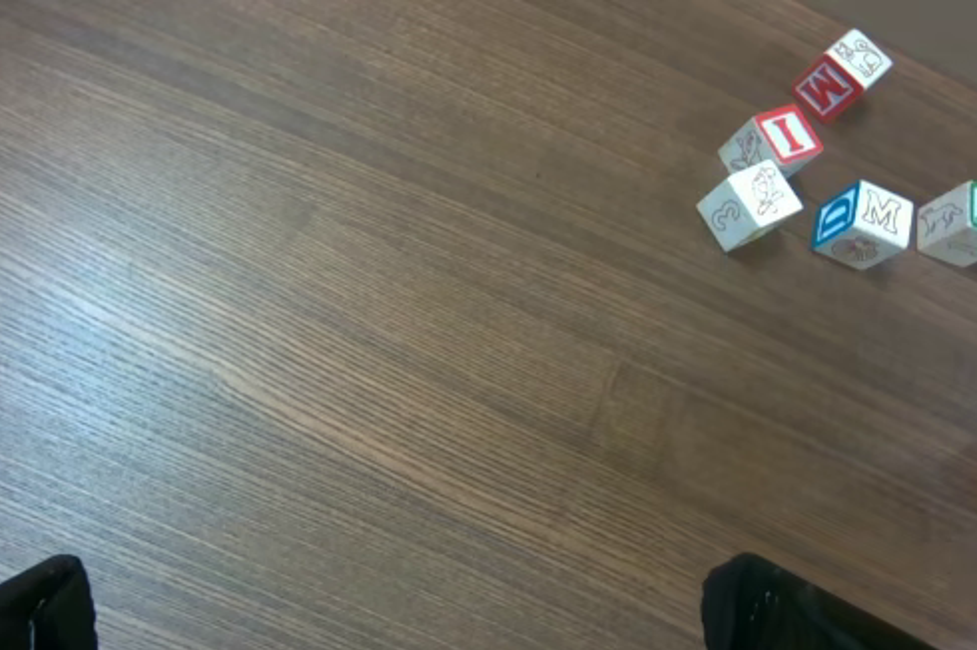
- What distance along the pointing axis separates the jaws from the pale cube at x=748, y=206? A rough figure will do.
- Projected onto the approach axis, the distance from the fingertips to the pale cube at x=748, y=206 comes to 10 inches.
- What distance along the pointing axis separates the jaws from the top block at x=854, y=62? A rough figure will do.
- Projected onto the approach axis, the distance from the fingertips to the top block at x=854, y=62 comes to 12 inches.
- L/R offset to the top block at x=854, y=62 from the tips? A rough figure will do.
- The horizontal offset in the image from the tool tip to the top block at x=854, y=62 is 10 inches to the right.
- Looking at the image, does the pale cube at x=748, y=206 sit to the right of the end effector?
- Yep
